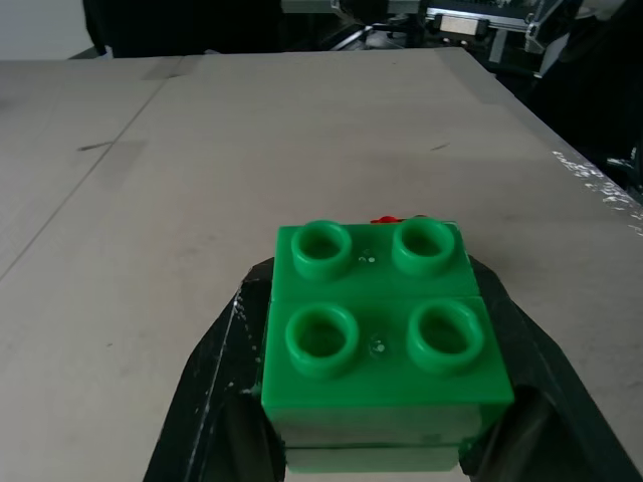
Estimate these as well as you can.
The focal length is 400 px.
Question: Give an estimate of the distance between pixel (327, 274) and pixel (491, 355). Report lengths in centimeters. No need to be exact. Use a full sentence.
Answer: The vector from pixel (327, 274) to pixel (491, 355) has a length of 3 cm.

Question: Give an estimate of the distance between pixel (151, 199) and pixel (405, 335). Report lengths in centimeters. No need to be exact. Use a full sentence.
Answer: The vector from pixel (151, 199) to pixel (405, 335) has a length of 26 cm.

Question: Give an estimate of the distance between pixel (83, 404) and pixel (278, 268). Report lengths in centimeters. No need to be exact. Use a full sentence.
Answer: The vector from pixel (83, 404) to pixel (278, 268) has a length of 14 cm.

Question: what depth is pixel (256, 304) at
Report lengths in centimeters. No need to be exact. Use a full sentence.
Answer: Pixel (256, 304) appears at a camera distance of 7 cm.

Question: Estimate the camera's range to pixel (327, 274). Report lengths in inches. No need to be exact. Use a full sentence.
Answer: The distance between the lens and pixel (327, 274) is 3 in.

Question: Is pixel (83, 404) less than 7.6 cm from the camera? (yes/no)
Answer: No.

